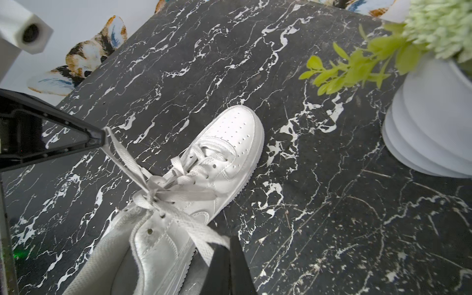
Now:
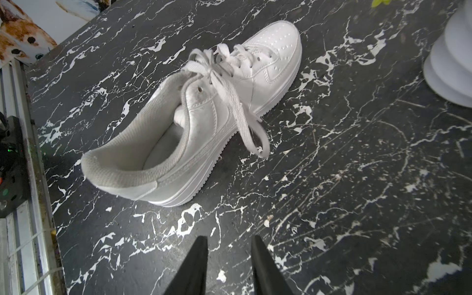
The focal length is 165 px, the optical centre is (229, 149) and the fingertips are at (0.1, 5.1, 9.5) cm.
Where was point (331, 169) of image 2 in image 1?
[309, 259]
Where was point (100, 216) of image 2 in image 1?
out of view
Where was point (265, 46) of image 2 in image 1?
[222, 145]
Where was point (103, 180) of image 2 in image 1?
out of view
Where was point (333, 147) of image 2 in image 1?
[308, 231]
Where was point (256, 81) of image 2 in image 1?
[215, 186]
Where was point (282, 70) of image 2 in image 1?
[242, 164]
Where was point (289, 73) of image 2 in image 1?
[252, 158]
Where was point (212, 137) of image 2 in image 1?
[175, 261]
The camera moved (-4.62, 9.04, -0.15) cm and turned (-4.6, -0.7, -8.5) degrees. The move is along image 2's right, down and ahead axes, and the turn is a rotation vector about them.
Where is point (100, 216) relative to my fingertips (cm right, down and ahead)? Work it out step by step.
In image 1: out of view, so can't triangulate
Depth by eye ≈ 24.1 cm
Right of the camera ≈ -18.8 cm
Down from the camera ≈ 9.1 cm
Offset = (right, down, depth) - fingertips = (-18.8, 9.1, 24.1) - (0.1, 5.1, 9.5) = (-18.9, 4.0, 14.6) cm
Between the fingers? no
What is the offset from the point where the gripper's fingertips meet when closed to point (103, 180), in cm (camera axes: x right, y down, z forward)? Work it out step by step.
In image 1: out of view, so can't triangulate
Depth by eye ≈ 12.4 cm
Right of the camera ≈ -9.4 cm
Down from the camera ≈ 2.1 cm
Offset = (right, down, depth) - fingertips = (-9.4, 2.1, 12.4) - (0.1, 5.1, 9.5) = (-9.5, -3.0, 2.9) cm
Between the fingers? no
